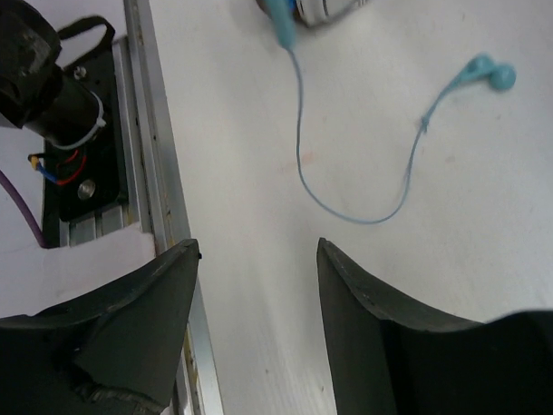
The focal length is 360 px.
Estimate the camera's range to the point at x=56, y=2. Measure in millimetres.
About 466 mm

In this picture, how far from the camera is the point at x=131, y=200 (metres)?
About 0.324 m

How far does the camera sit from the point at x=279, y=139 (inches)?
About 11.6 in

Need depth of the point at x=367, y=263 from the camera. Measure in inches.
About 9.5 in

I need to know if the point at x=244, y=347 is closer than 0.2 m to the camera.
No

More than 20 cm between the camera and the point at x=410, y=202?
Yes

